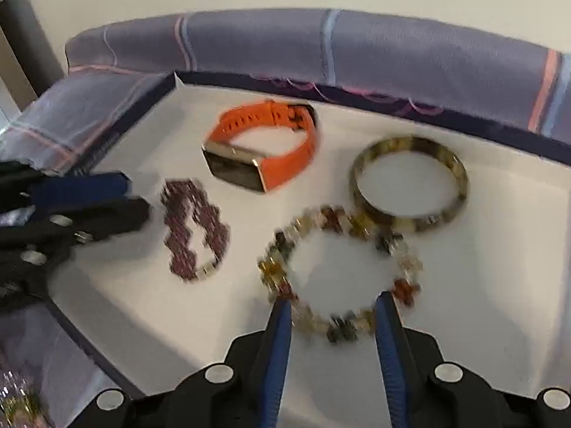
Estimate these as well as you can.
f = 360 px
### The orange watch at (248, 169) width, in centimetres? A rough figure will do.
I'd estimate 6 cm.

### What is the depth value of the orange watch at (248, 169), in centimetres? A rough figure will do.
The orange watch at (248, 169) sits about 18 cm away.

